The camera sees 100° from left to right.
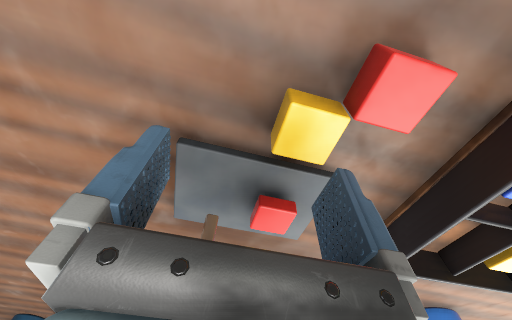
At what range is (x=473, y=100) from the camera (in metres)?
0.15

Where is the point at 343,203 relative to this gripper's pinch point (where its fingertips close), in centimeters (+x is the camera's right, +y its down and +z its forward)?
(4.8, 1.5, -2.0)

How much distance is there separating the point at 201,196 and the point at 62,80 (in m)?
0.13

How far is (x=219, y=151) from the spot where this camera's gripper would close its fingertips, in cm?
5.1

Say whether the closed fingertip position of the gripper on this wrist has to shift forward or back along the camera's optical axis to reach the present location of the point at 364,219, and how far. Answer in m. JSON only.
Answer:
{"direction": "back", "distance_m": 0.033}

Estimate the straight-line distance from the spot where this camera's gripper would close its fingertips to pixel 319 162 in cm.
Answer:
5.4

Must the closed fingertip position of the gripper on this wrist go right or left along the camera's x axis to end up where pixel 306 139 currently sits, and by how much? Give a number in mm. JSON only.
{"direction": "right", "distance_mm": 37}

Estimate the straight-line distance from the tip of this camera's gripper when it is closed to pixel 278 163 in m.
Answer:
0.06

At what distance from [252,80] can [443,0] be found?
0.11m

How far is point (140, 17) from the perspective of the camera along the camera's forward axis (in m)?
0.12

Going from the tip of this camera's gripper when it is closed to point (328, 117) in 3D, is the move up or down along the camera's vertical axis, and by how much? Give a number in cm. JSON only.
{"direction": "up", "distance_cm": 3.4}

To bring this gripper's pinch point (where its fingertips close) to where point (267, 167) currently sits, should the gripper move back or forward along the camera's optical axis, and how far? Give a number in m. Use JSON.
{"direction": "forward", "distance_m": 0.049}

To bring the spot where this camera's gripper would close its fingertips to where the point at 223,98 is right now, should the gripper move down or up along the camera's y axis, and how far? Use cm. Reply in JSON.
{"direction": "up", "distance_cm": 5.2}

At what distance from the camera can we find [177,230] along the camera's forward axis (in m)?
0.26

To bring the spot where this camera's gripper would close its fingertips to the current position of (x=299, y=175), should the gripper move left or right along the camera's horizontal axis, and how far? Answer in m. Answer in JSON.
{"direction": "right", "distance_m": 0.040}

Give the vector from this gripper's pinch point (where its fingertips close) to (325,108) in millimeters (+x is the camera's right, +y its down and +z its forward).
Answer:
(46, -40, 3)

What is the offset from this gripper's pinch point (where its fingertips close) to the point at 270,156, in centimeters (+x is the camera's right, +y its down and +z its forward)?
(1.6, -1.1, 5.4)

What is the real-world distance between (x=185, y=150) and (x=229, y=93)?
5.8cm

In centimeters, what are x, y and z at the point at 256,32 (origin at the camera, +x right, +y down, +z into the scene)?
(0.0, -7.5, 12.8)

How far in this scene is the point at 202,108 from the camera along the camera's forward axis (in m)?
0.16
